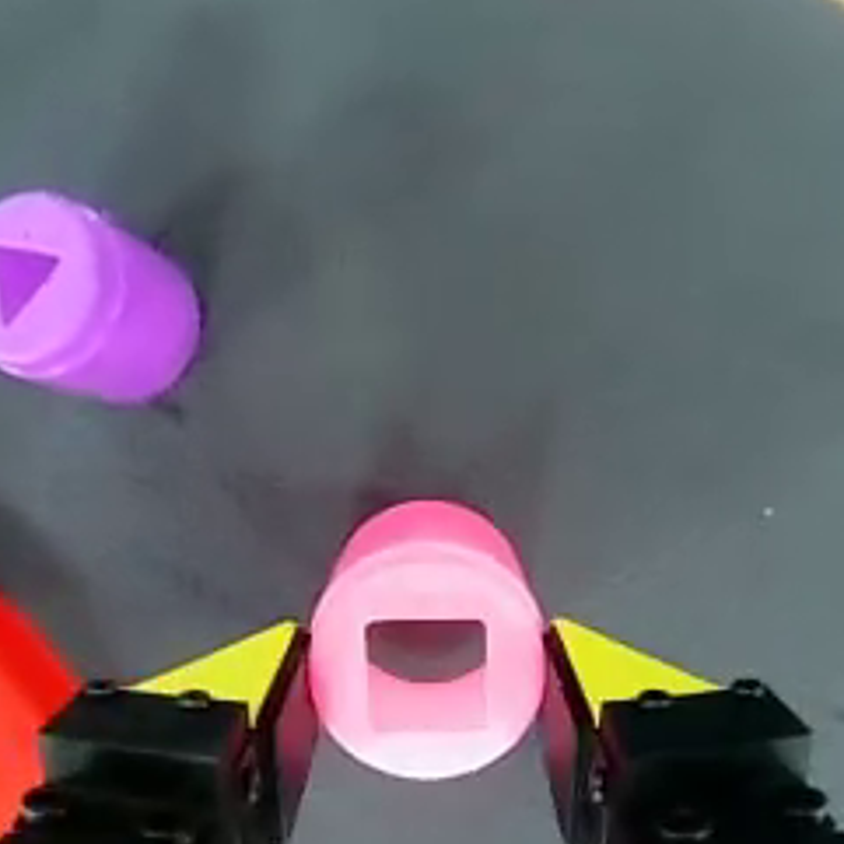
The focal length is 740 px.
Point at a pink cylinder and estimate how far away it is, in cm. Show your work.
Location: (429, 562)
Edges: (309, 640), (541, 640)
Apparent size = 541 - 309 = 232 px
Real size ~ 3.4 cm
Distance from the camera = focal length * real size / apparent size = 740 * 3.4 / 232 = 10.8 cm
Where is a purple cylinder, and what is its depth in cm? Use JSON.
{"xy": [68, 302], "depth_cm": 10.8}
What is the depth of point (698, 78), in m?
0.169
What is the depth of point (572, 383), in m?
0.161
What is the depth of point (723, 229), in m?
0.166
